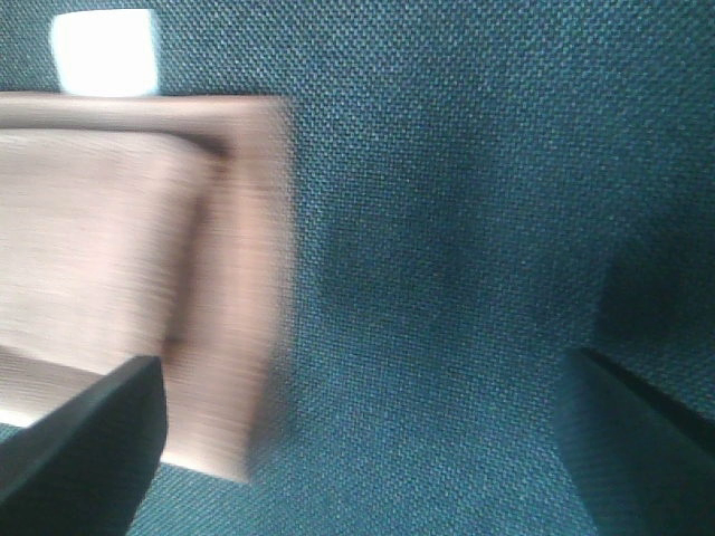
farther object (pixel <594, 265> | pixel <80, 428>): Pixel <594, 265>.
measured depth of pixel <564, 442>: 4.6 inches.
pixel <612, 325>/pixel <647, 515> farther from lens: Pixel <612, 325>.
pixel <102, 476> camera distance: 3.6 inches.
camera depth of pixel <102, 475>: 3.6 inches.
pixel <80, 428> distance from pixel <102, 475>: 0.4 inches.
